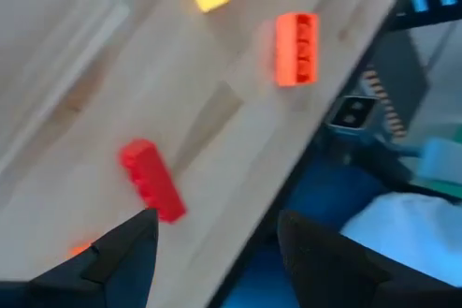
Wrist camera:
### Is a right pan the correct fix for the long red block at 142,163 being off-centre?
no

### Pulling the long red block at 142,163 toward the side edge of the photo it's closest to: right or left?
left

